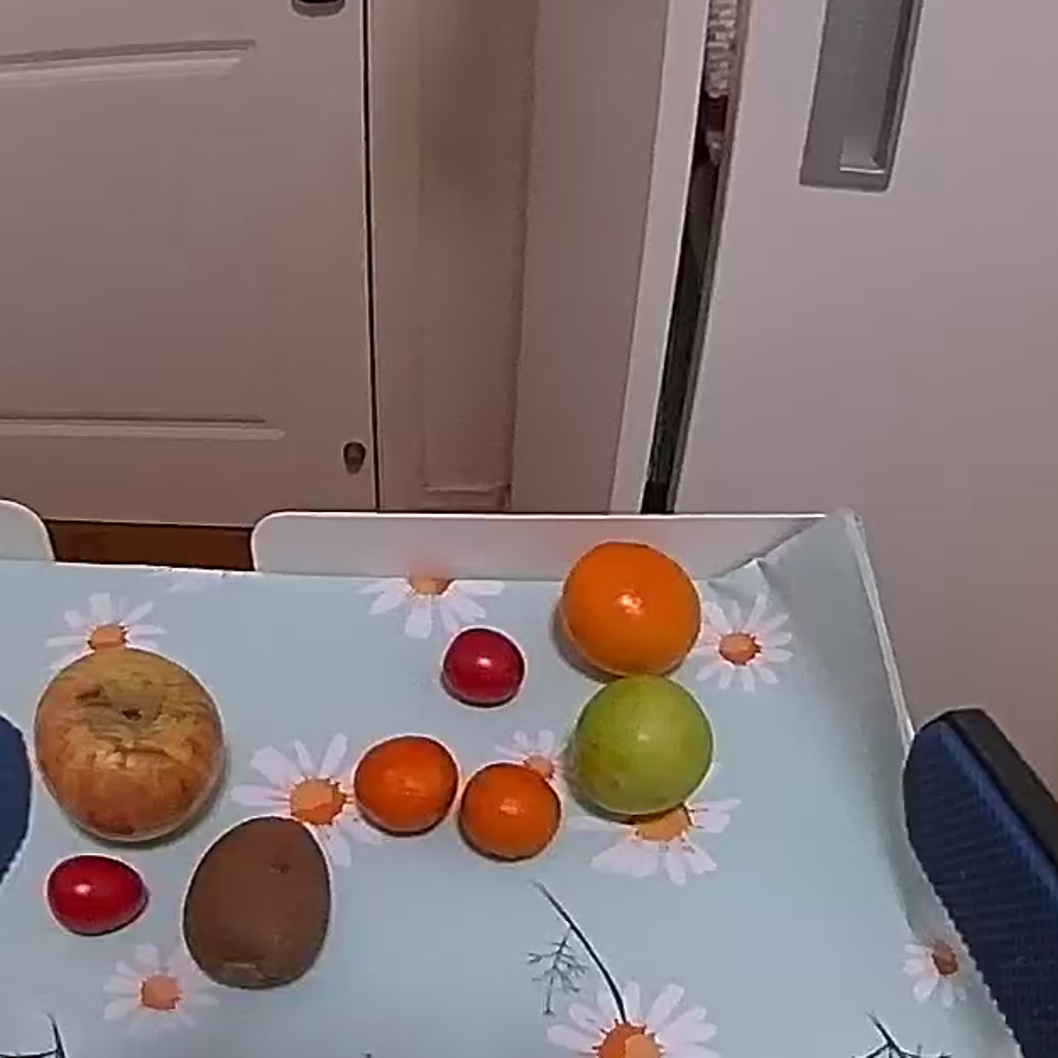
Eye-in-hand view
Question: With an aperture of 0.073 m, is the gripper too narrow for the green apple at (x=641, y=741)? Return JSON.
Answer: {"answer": false}

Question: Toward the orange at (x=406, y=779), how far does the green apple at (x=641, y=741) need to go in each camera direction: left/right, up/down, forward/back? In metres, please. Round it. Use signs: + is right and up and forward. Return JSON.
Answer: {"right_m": -0.08, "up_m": -0.01, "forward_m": 0.00}

